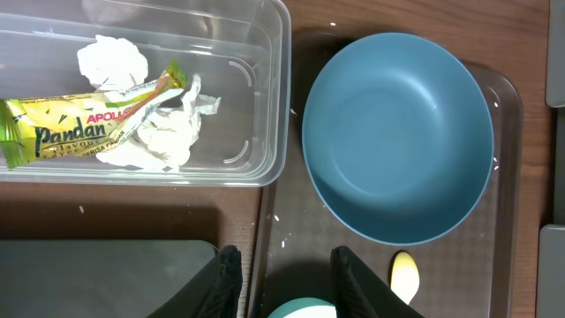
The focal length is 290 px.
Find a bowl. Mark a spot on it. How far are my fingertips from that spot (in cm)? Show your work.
Where the fingertips would meet: at (282, 261), depth ≈ 9.5 cm
Bowl: at (399, 148), depth ≈ 32.2 cm
Ahead = object depth - fingertip depth = 32.2 - 9.5 = 22.7 cm
Right of the fingertips ≈ 13.0 cm
Down from the fingertips ≈ -4.6 cm
Total distance = √(ahead² + right² + down²) = √(22.7² + 13.0² + (-4.6)²) = 26.6 cm
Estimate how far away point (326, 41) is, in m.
0.312
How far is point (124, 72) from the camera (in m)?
0.239
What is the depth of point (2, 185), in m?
0.249
